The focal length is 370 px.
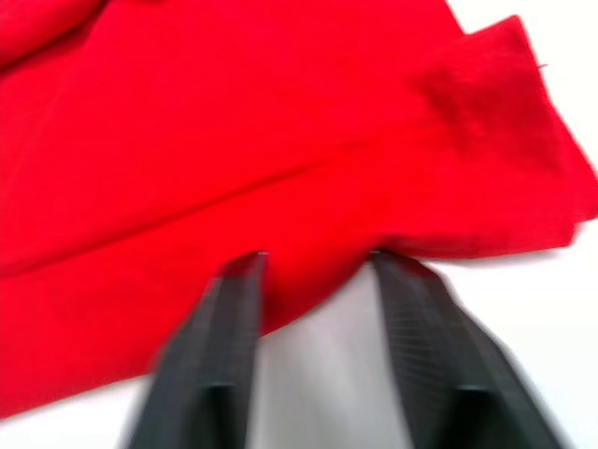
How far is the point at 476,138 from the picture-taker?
96 millimetres

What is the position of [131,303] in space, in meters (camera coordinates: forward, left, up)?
(0.111, 0.051, -0.025)

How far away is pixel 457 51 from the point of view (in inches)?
3.93

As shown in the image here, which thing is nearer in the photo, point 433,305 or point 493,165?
point 433,305

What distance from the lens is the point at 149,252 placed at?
11.4 centimetres

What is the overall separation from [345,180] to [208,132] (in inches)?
2.00

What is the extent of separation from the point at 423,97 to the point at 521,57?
25mm

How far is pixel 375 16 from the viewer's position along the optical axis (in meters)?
0.118

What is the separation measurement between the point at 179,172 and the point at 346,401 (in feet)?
0.277

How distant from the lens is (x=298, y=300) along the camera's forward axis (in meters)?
0.098

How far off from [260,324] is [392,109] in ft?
0.229

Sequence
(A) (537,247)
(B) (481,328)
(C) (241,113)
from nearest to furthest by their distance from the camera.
(B) (481,328)
(A) (537,247)
(C) (241,113)

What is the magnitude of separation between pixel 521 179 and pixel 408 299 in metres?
0.047

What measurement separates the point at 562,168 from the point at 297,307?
76mm

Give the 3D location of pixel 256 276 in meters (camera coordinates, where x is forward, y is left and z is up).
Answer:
(0.081, 0.009, -0.012)

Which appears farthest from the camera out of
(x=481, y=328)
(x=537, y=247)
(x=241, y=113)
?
(x=241, y=113)

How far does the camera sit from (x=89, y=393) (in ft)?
0.352

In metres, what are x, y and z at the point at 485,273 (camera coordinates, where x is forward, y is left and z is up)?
(0.097, -0.050, -0.014)

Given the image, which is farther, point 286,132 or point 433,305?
point 286,132

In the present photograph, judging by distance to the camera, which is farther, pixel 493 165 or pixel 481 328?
pixel 493 165

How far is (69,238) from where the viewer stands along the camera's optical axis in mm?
121

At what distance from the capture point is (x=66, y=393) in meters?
0.109

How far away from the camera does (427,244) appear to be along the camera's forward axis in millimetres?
94
